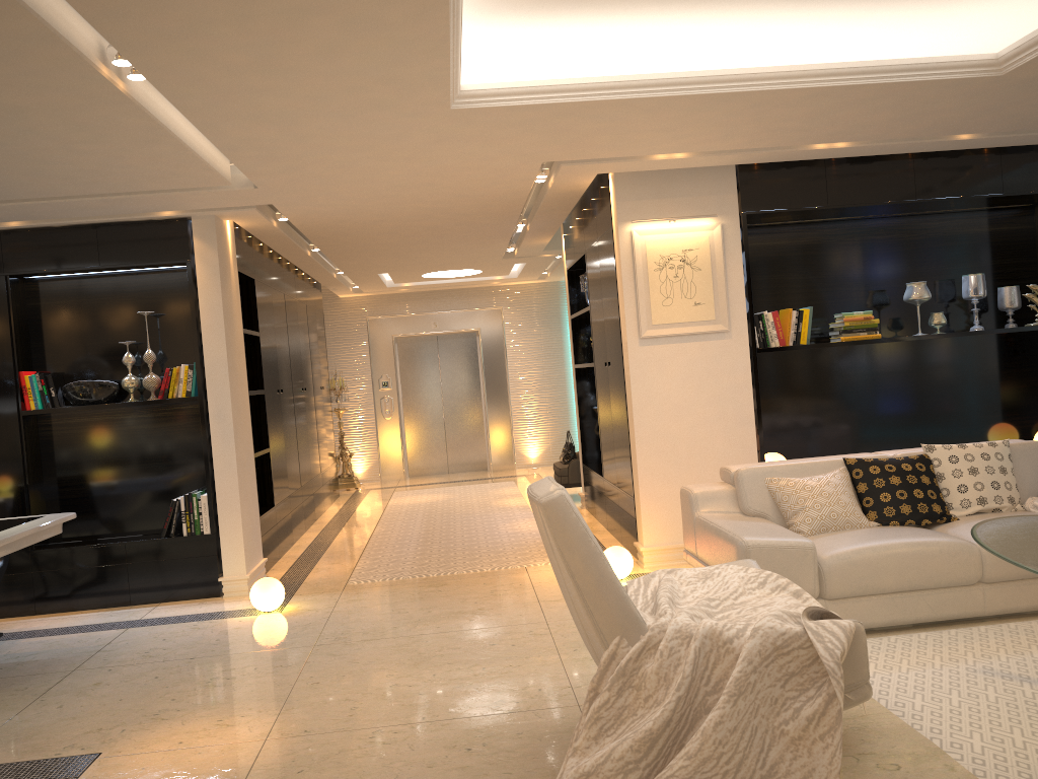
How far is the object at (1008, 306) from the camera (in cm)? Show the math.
Edges: (1007, 285), (1012, 328)
True size ≈ 31.1 cm
Size in pixels = √((1012 - 1007)² + (328 - 285)²) = 43 px
Focal length ≈ 900 px
Distance = focal length · true size / size in pixels = 900 · 31.1 / 43 = 650.9 cm
